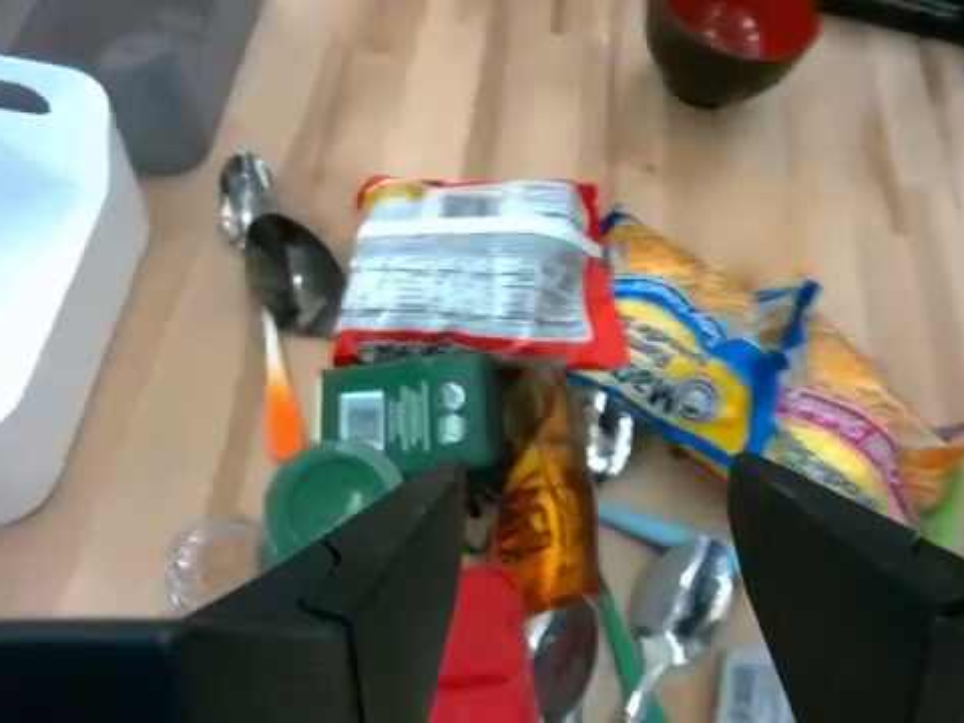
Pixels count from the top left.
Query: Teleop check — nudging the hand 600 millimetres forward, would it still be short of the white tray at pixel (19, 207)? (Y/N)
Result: N
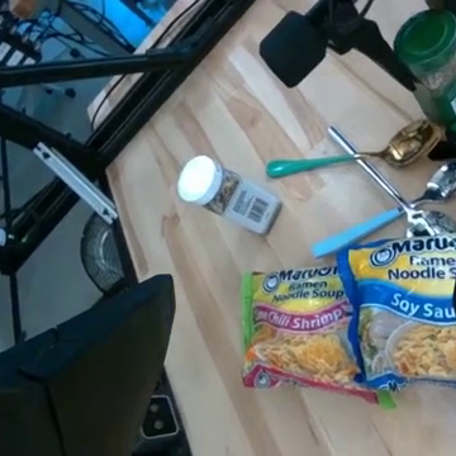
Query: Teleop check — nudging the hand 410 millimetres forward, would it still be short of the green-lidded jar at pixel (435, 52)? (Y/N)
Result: N
